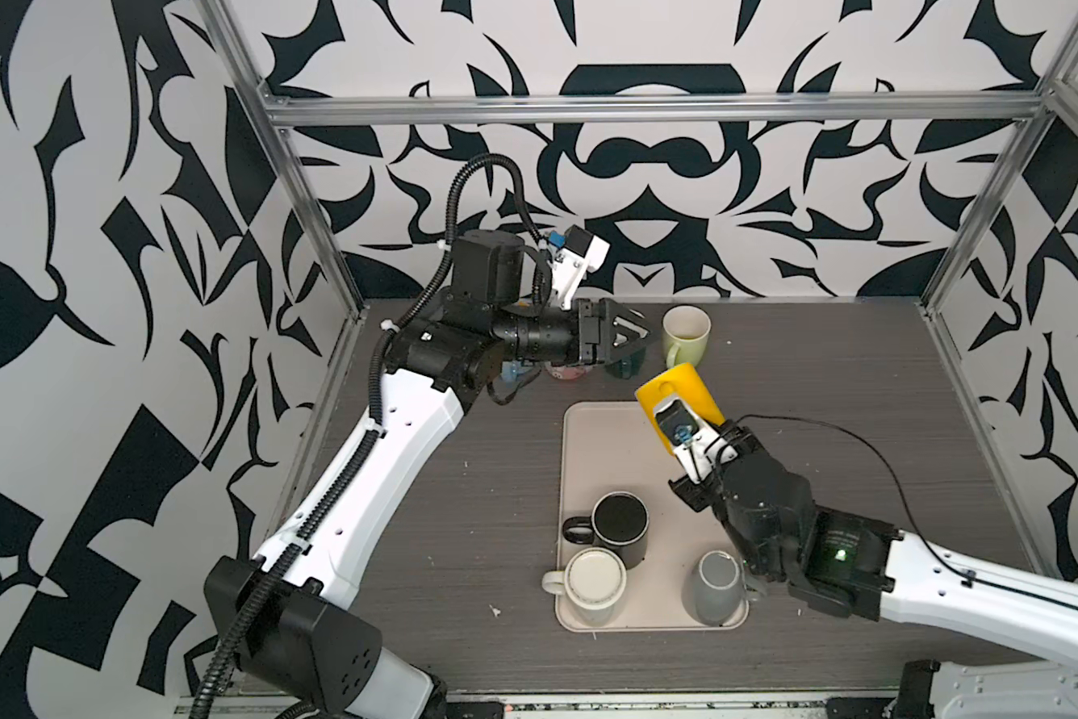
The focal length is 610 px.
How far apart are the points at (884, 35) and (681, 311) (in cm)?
51.1
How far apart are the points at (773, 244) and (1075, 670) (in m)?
0.86
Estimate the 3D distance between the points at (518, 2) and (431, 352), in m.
0.59
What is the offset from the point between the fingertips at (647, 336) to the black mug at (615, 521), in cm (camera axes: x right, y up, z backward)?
-3.7, -24.8, -15.9
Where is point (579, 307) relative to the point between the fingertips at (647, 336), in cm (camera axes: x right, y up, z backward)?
-7.1, 2.4, 8.2
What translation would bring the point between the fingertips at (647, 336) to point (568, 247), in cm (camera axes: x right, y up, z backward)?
-8.5, 9.0, 4.6
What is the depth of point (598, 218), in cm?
112.2
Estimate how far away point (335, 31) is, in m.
0.88
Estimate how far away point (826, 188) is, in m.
1.09
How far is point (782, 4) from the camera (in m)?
0.85
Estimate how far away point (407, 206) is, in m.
1.10
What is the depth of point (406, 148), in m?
1.03
